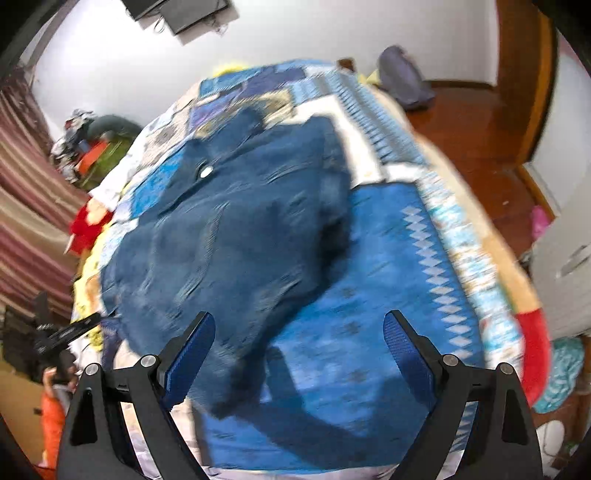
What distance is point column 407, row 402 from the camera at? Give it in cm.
approximately 12.3 centimetres

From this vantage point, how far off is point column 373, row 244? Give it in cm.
approximately 21.3 centimetres

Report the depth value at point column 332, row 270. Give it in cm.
approximately 21.1 centimetres

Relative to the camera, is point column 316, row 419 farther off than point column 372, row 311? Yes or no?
no

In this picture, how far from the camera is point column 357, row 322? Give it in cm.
approximately 17.5 centimetres

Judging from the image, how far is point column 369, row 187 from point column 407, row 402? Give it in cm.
approximately 21.7 centimetres

